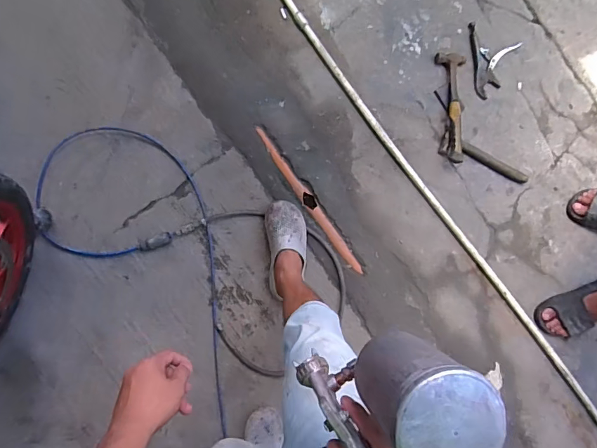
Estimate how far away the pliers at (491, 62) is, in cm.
131.1
